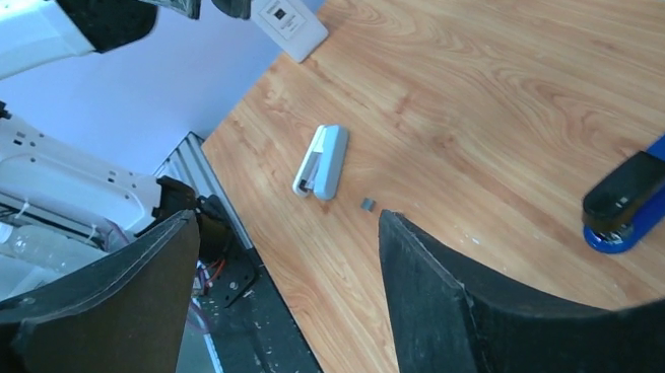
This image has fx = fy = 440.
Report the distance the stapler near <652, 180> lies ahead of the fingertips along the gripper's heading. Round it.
11 centimeters along the approach axis.

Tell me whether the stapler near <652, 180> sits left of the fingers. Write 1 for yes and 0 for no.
0

